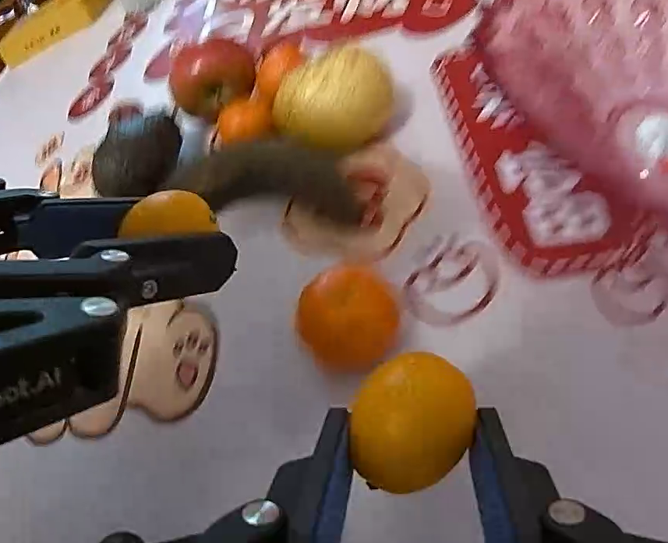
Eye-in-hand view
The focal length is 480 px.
what depth is the spot at pixel 98,284 at
Answer:
8.9 cm
what depth is the spot at pixel 295,454 at
Answer:
19.7 cm
what depth is the spot at pixel 562,317 at
Answer:
20.2 cm
